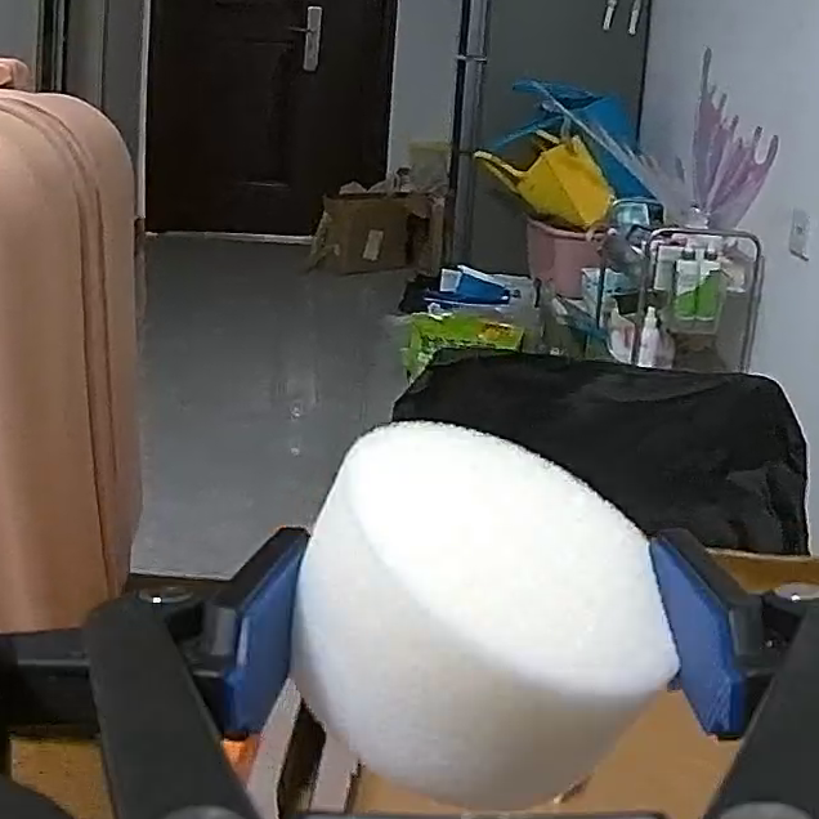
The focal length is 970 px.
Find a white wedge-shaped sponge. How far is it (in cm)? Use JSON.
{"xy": [480, 631], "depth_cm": 11.4}
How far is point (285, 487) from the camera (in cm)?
227.7
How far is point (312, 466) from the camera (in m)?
2.388
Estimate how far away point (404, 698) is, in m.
0.117
